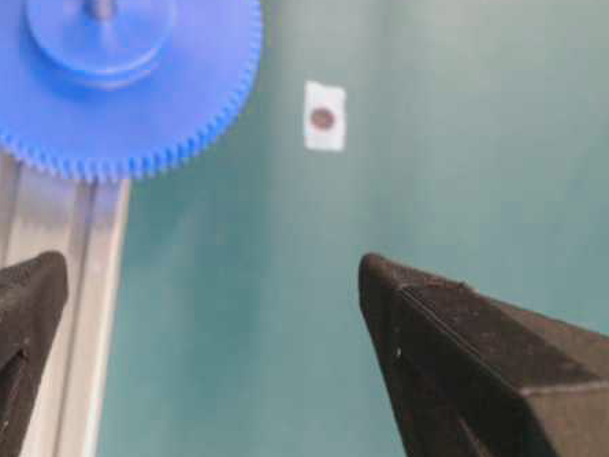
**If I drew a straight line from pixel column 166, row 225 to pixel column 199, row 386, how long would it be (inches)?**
around 2.8 in

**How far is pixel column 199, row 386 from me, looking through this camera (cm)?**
around 34.6 cm

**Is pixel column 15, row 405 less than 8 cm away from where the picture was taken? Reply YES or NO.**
NO

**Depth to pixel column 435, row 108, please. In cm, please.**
around 41.1 cm

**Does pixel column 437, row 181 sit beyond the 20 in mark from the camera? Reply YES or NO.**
NO

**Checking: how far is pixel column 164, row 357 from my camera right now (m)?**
around 0.348 m

